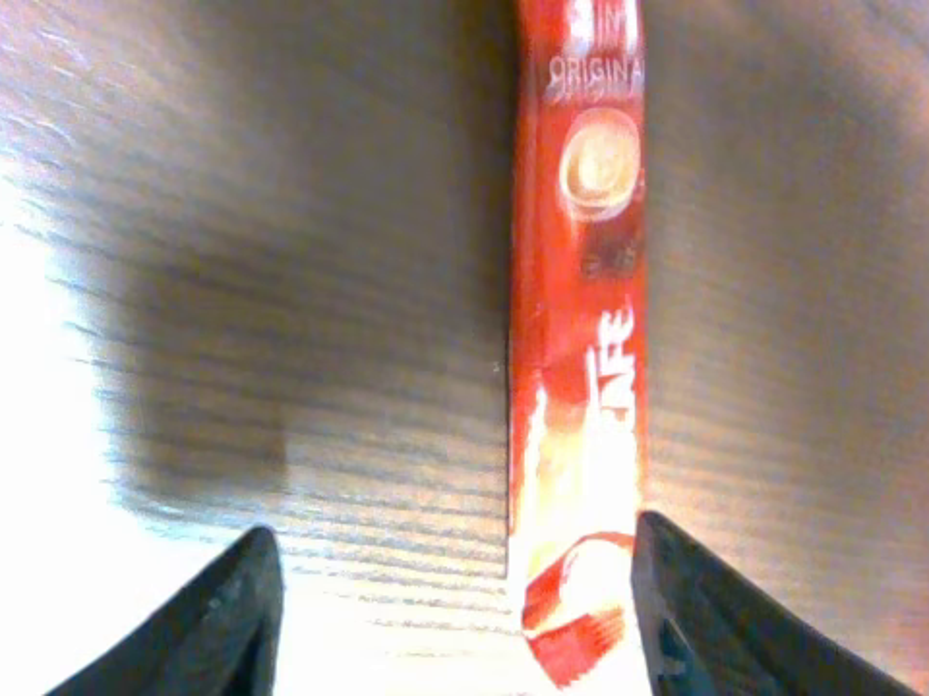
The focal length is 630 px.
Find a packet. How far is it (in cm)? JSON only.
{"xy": [577, 229], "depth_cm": 10.6}
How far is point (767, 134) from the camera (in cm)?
13.6
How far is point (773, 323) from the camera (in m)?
0.149
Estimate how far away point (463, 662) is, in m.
0.136
